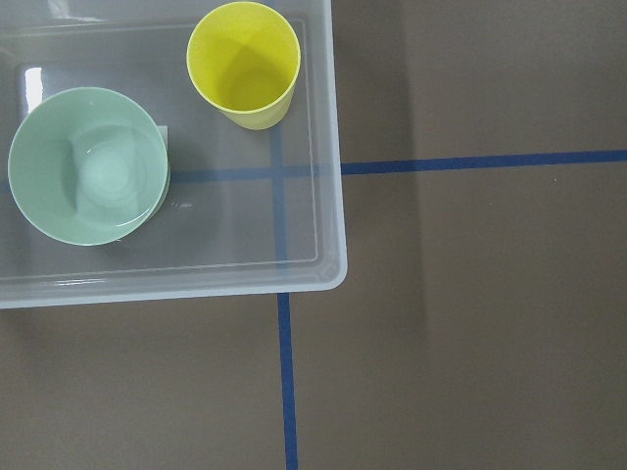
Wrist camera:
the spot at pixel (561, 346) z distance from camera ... 15.4 inches
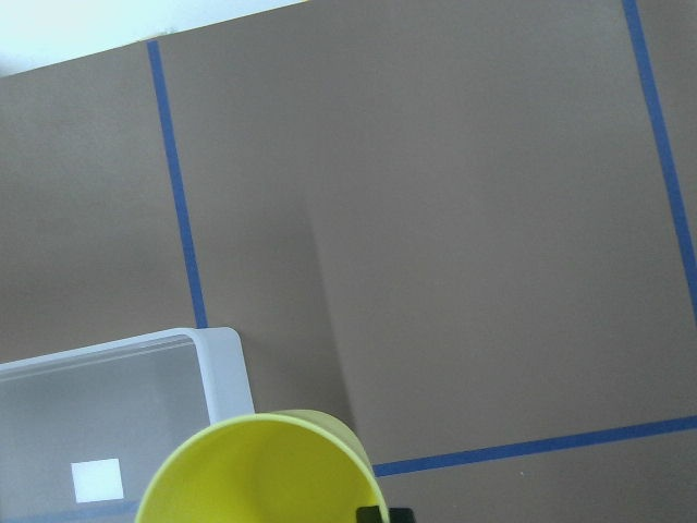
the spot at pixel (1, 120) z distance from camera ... 18.3 inches
